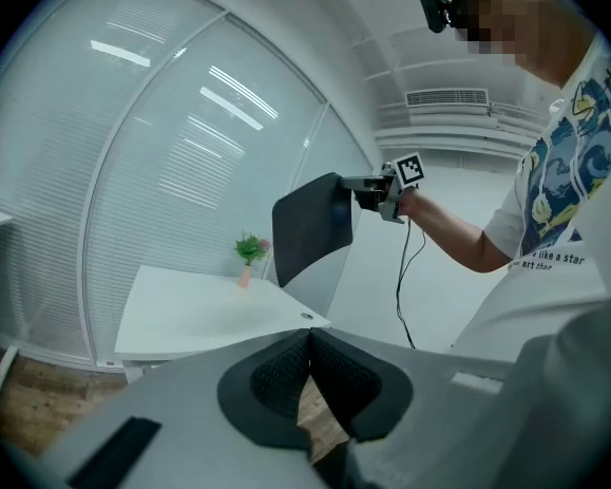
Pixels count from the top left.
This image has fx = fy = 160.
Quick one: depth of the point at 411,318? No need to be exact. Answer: 153cm
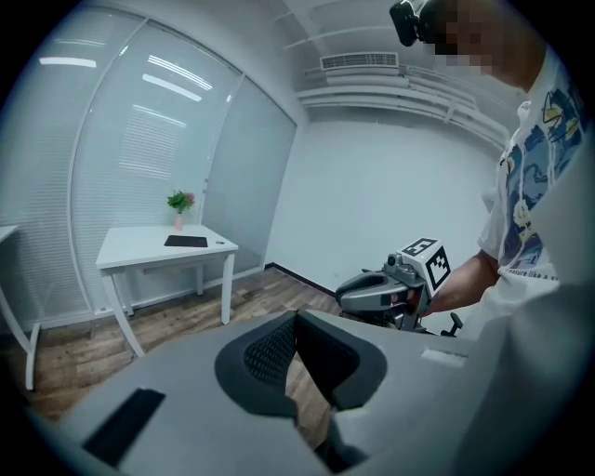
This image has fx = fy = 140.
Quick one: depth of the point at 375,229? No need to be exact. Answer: 175cm
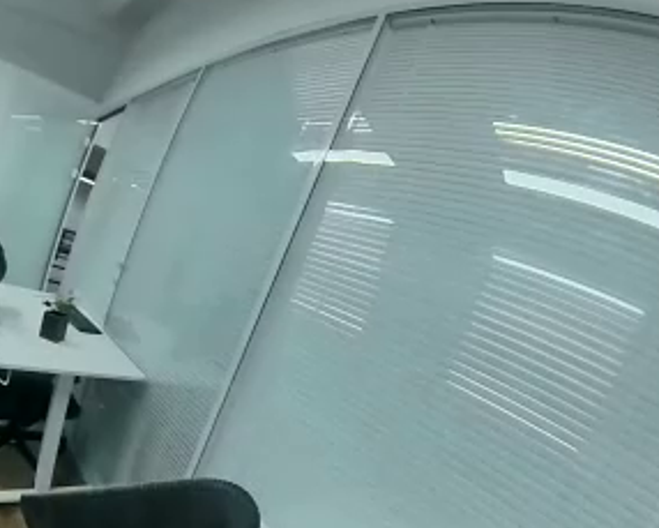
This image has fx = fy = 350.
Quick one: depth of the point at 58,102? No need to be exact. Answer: 301cm
